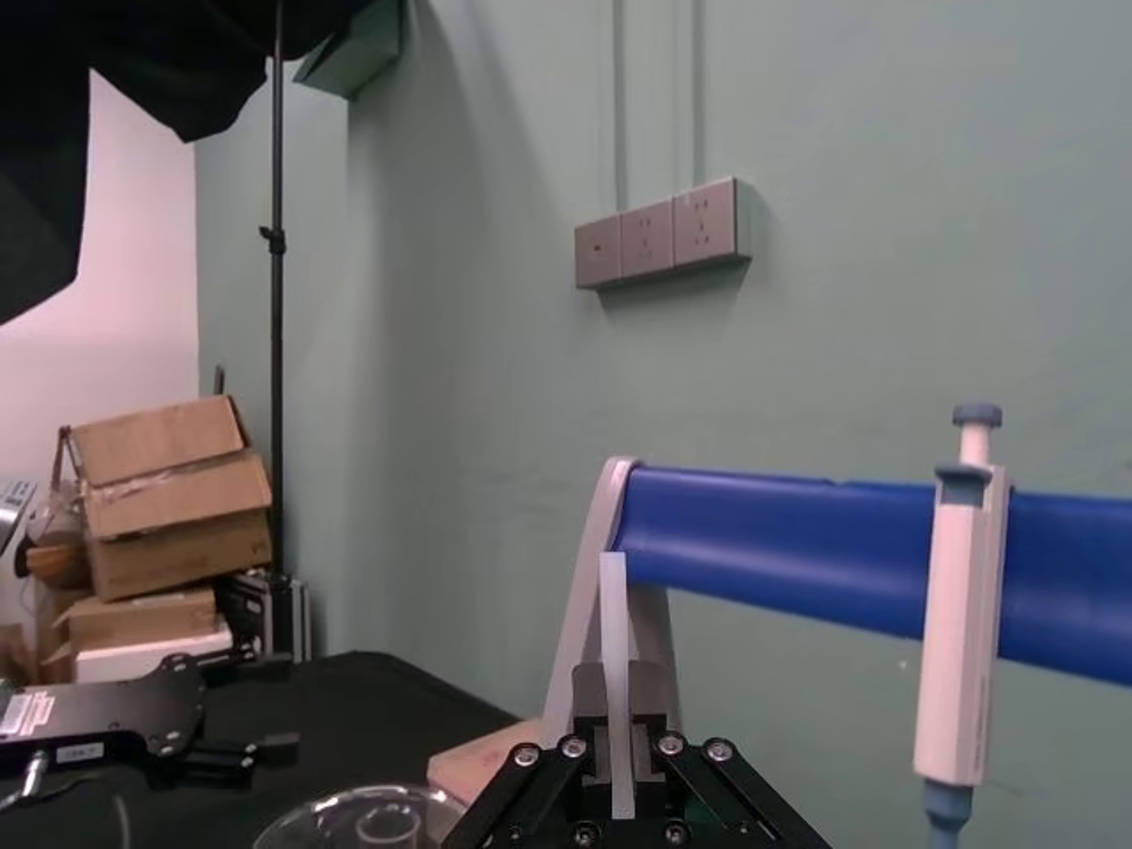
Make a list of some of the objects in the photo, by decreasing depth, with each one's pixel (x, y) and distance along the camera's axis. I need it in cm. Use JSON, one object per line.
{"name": "brown cardboard box", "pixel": [16, 662], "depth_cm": 211.6}
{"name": "brown cardboard box", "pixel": [175, 496], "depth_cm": 169.9}
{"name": "brown cardboard box", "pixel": [91, 623], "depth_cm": 157.7}
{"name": "black fabric", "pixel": [191, 66], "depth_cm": 119.9}
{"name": "wall power socket", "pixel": [596, 243], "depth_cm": 94.7}
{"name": "wall power socket", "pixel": [646, 232], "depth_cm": 88.0}
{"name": "wall power socket", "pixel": [715, 221], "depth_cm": 80.1}
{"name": "black fabric", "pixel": [361, 718], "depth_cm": 68.5}

